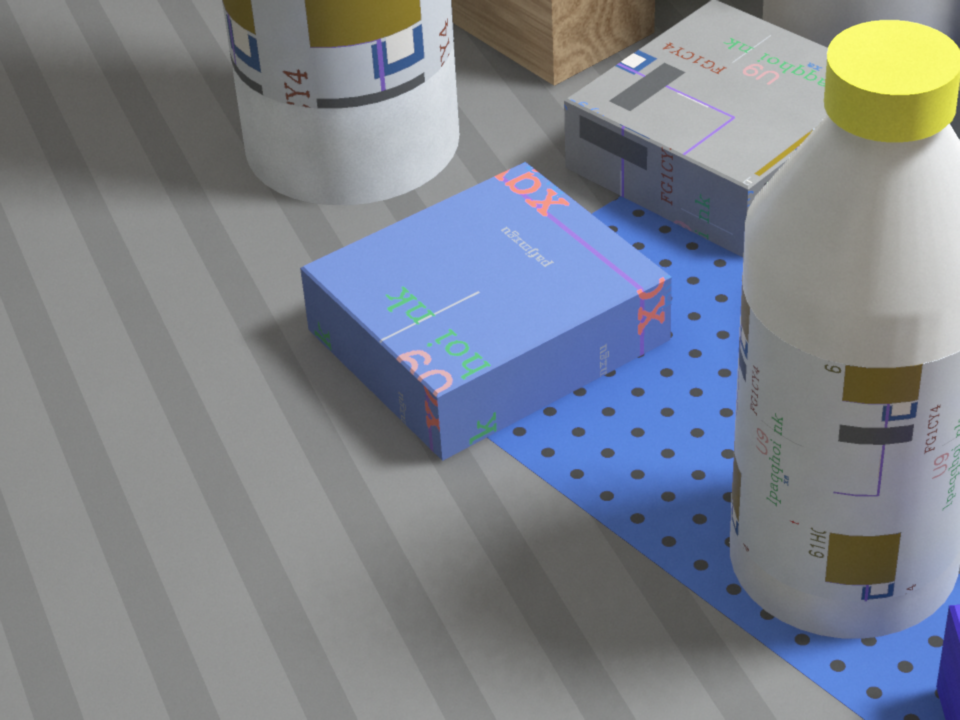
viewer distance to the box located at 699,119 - 0.683 m
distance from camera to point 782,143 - 0.671 m
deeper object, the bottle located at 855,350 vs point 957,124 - Point 957,124
